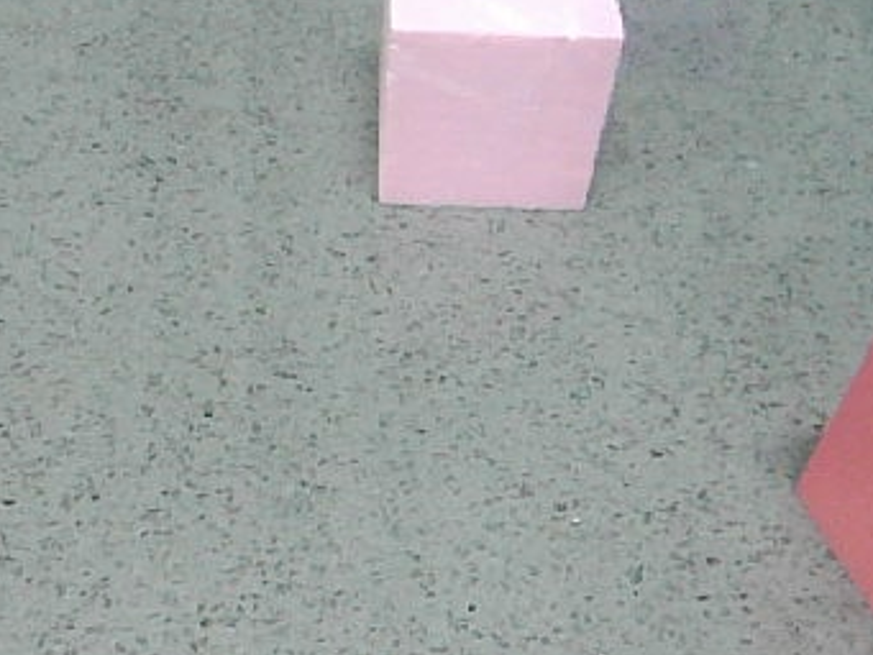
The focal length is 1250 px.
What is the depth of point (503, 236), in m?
0.372
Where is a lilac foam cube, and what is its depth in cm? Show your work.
Position in the image: (503, 42)
Edge pixels: (382, 61), (614, 69)
Span in the image = √((614 − 382)² + (69 − 61)²) = 232 px
Physical span ≈ 6.3 cm
Distance = focal length × physical span / span in the image = 1250 × 6.3 / 232 = 33.9 cm
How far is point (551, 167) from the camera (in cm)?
36.6
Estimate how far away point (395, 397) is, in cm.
33.4
